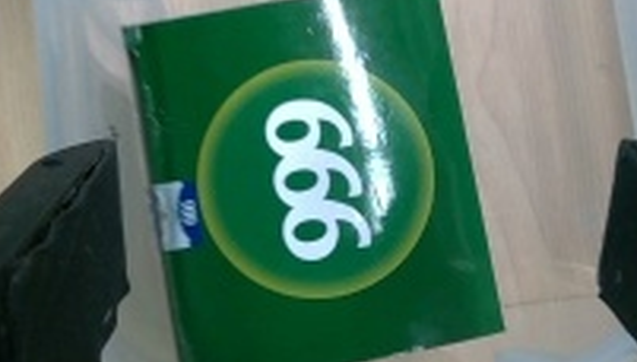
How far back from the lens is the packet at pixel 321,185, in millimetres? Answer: 160 mm.
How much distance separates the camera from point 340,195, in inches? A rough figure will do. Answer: 6 in.
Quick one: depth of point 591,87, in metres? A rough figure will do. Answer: 0.25 m.
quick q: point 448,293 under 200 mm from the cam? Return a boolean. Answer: True
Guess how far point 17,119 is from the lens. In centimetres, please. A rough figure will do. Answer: 23 cm.
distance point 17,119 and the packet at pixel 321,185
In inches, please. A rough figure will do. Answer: 5 in.
